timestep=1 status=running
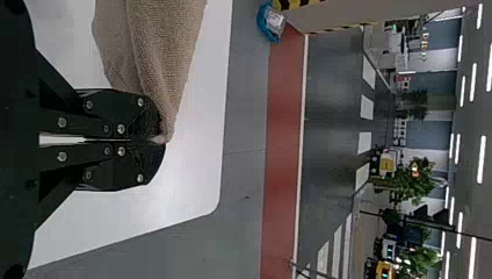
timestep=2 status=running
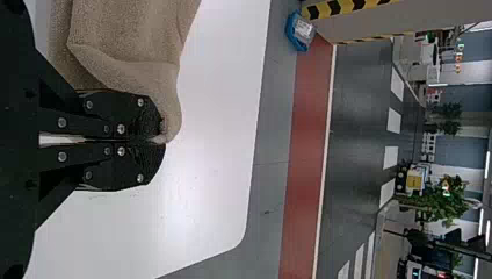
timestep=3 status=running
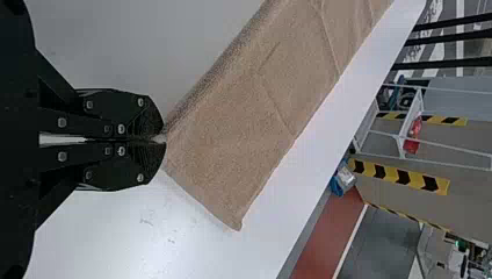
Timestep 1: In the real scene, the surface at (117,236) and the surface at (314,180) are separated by 3.49 m, point to point.
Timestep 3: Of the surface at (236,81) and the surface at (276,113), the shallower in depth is the surface at (236,81).
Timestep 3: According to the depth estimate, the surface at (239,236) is 0.41 m from the camera.
